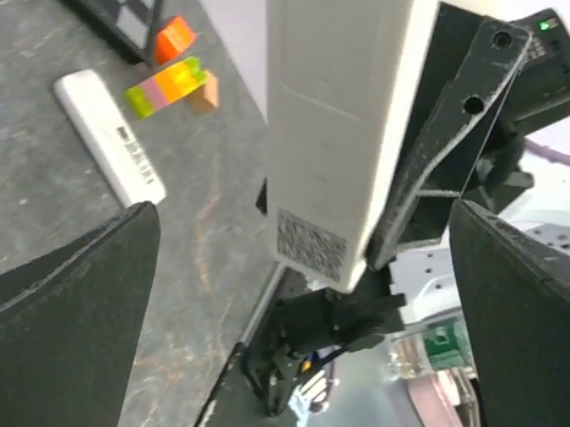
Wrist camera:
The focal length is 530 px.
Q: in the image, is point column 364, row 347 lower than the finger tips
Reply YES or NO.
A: YES.
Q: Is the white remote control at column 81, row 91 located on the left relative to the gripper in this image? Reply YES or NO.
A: YES.
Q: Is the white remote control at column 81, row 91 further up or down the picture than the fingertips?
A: Up.
